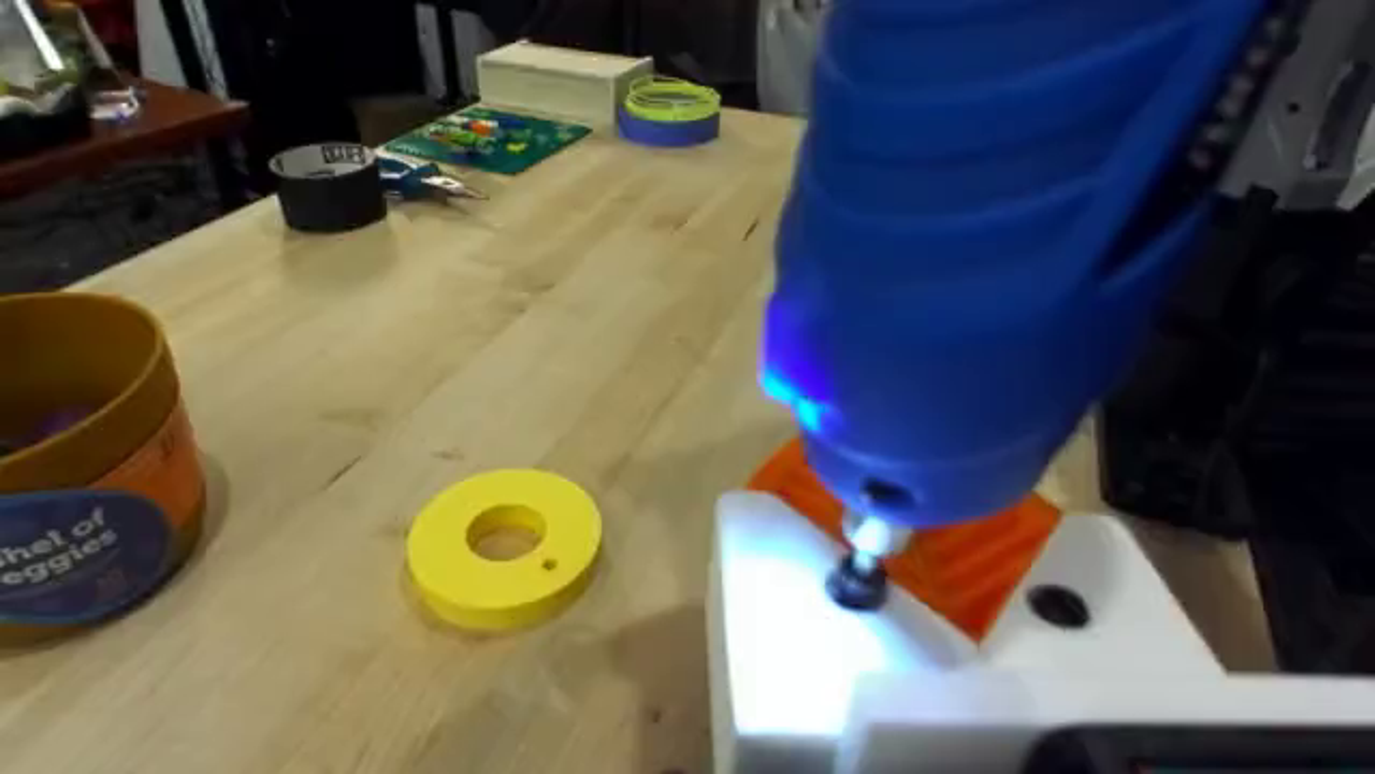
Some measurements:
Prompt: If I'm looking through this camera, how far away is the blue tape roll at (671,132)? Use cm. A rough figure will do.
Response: ~86 cm

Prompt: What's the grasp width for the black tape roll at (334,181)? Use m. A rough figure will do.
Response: ~0.08 m

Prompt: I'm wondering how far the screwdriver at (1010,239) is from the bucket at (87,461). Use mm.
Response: ~332 mm

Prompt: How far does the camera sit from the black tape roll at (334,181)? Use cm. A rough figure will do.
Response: ~64 cm

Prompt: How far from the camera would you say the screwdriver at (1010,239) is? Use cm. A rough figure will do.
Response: ~10 cm

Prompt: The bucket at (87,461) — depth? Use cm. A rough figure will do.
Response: ~29 cm

